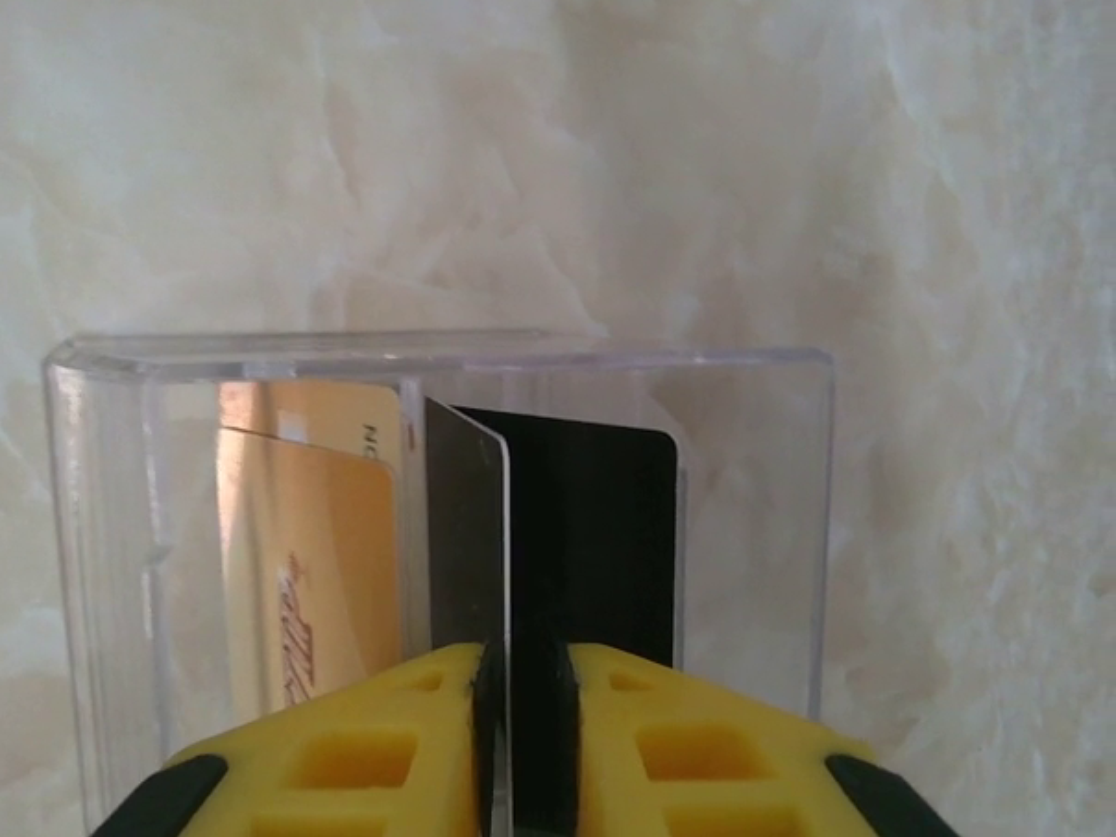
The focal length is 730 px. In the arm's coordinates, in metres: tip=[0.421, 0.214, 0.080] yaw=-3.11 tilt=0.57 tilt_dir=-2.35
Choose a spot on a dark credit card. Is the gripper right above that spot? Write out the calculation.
Dark credit card: pixel (466, 527)
Spot straight below the gripper: (530, 679)
Gap right in the image ≈ -0.004 m
Gap up in the image ≈ 0.018 m
Image right, in the arm's axes = (cos(yaw), sin(yaw)) = (cos(-3.11), sin(-3.11)) = (-1.000, -0.032)
Image up, in the arm's axes = (-sin(yaw), cos(yaw)) = (0.032, -1.000)
Move = gap right × image right + gap up × image up = -0.004 × (-1.000, -0.032) + 0.018 × (0.032, -1.000) = (0.005, -0.018) m
Target = tip + move = (0.421, 0.214) + (0.005, -0.018) = (0.426, 0.196) m
Length of the move = √(0.005² + (-0.018)²) = 0.019 m
Lined up (within 0.02 m)? 0.019 < 0.02, so yes
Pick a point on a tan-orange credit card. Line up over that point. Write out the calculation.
Tan-orange credit card: pixel (313, 545)
Spot straight below the gripper: (530, 679)
Gap right in the image ≈ -0.021 m
Gap up in the image ≈ 0.012 m
Image right, in the arm's axes = (cos(yaw), sin(yaw)) = (cos(-3.11), sin(-3.11)) = (-1.000, -0.032)
Image up, in the arm's axes = (-sin(yaw), cos(yaw)) = (0.032, -1.000)
Move = gap right × image right + gap up × image up = -0.021 × (-1.000, -0.032) + 0.012 × (0.032, -1.000) = (0.021, -0.011) m
Target = tip + move = (0.421, 0.214) + (0.021, -0.011) = (0.442, 0.203) m
Length of the move = √(0.021² + (-0.011)²) = 0.024 m
Lined up before the move (within 0.02 m)? 0.024 ≥ 0.02, so no
